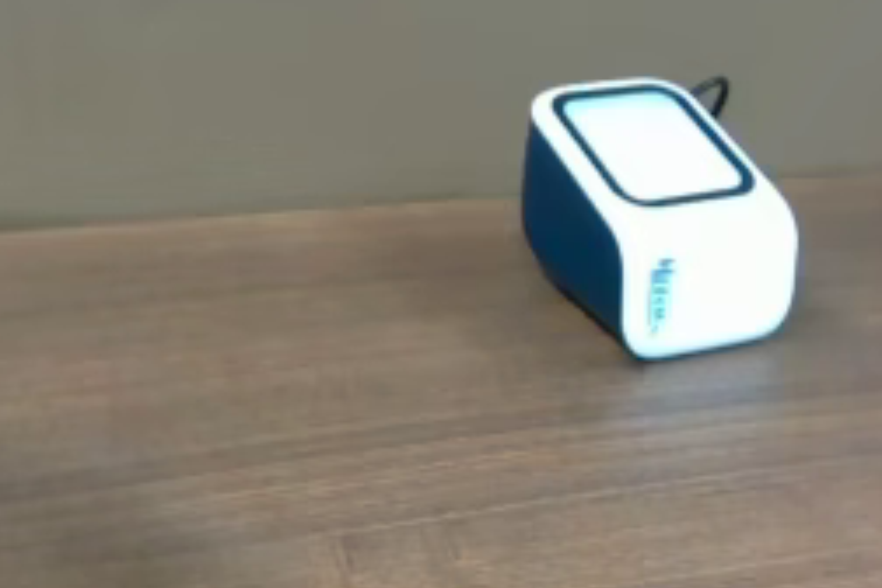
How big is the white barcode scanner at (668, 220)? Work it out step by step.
True size ≈ 12.2 cm
Edge pixels: (523, 220), (792, 220)
Apparent size = 792 − 523 = 269 px
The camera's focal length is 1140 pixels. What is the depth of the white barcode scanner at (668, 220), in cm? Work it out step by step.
Distance from the camera = focal length × true size / apparent size = 1140 × 12.2 / 269 = 51.7 cm
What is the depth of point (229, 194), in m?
0.638
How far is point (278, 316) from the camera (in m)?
0.534
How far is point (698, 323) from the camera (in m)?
0.492
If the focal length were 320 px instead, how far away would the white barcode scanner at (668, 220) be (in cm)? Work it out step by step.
Distance from the camera = focal length × true size / apparent size = 320 × 12.2 / 269 = 14.5 cm
